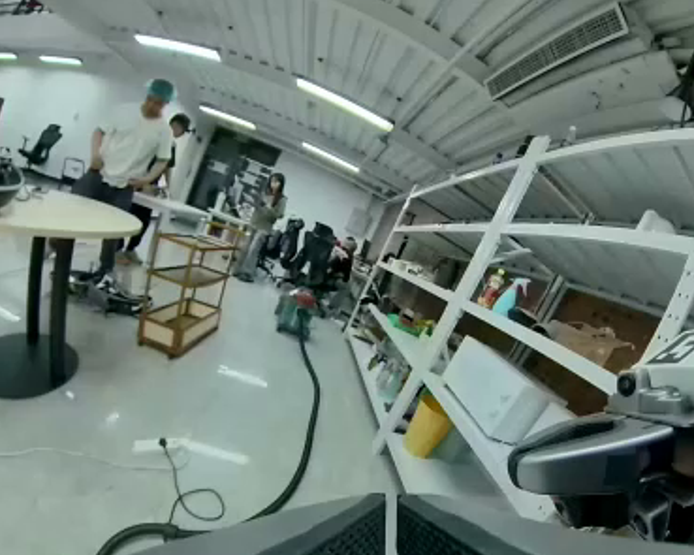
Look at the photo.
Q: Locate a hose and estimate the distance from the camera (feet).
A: (311, 435), 4.8 feet
